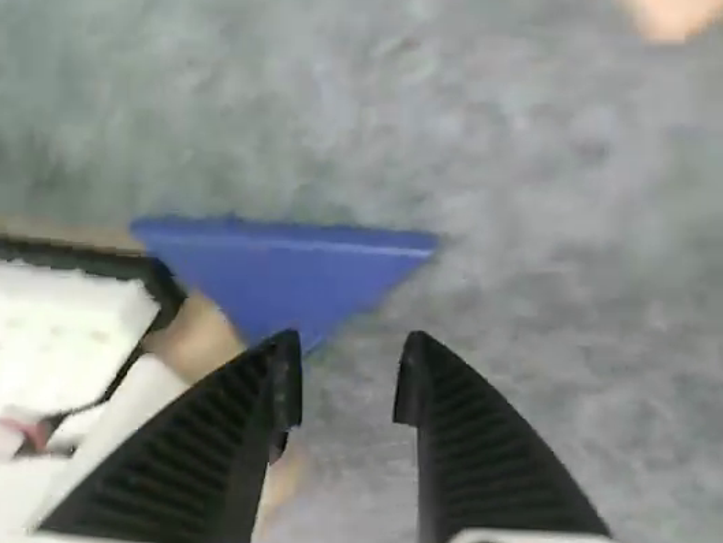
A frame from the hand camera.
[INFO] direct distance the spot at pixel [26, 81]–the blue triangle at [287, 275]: 6.9 cm
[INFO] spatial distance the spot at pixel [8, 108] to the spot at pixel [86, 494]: 9.0 cm
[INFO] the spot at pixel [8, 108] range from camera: 13.2 cm
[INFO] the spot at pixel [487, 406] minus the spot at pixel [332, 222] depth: -3.0 cm
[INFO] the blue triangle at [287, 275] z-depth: 14.2 cm
